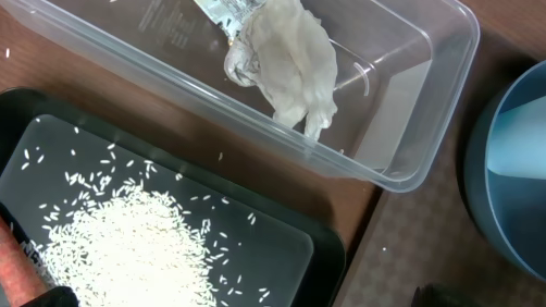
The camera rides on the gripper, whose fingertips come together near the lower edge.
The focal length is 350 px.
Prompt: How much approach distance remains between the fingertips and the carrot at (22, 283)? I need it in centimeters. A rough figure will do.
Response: 11

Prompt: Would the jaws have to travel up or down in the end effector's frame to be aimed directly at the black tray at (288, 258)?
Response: down

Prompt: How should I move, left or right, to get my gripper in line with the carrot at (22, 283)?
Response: left

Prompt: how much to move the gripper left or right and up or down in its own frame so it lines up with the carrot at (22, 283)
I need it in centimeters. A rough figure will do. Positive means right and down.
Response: (-15, 10)

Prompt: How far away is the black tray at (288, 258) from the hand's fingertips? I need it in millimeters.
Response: 208

